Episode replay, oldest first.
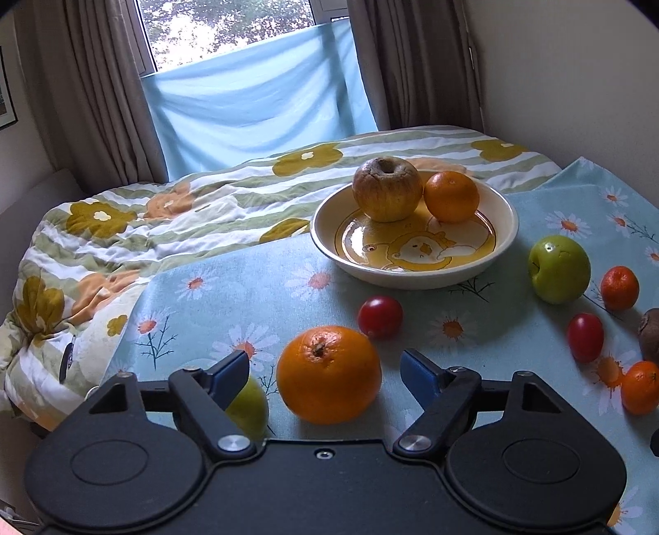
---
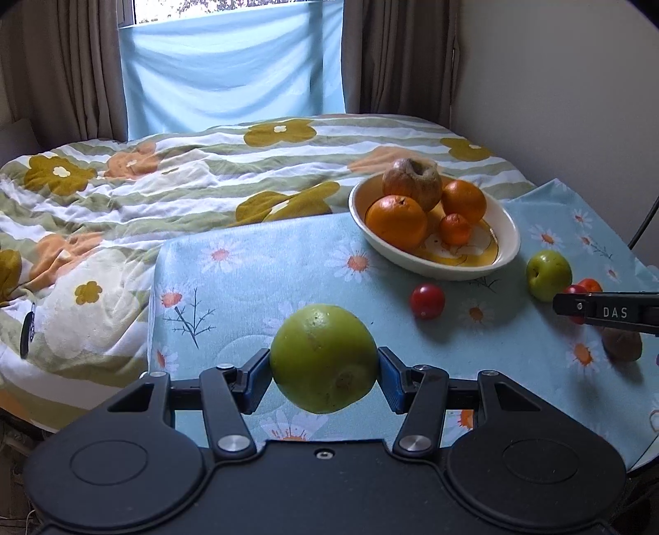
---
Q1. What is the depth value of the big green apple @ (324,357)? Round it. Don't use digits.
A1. Twelve centimetres.

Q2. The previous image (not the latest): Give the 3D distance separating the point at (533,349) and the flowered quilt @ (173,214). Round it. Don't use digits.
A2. One hundred seventeen centimetres.

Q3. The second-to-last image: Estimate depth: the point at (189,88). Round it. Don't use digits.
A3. One hundred twenty-one centimetres.

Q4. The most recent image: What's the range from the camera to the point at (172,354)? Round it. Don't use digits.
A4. Twenty-three centimetres.

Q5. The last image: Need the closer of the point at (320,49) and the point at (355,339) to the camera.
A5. The point at (355,339).

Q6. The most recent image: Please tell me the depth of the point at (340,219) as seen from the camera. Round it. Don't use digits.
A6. Thirty-six centimetres.

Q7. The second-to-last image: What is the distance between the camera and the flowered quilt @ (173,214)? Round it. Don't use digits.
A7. One hundred four centimetres.

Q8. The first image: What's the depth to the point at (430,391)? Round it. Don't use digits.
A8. Ten centimetres.

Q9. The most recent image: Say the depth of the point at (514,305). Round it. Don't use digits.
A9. Twenty-seven centimetres.

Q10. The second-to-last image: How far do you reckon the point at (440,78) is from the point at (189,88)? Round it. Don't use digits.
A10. One hundred twenty-five centimetres.

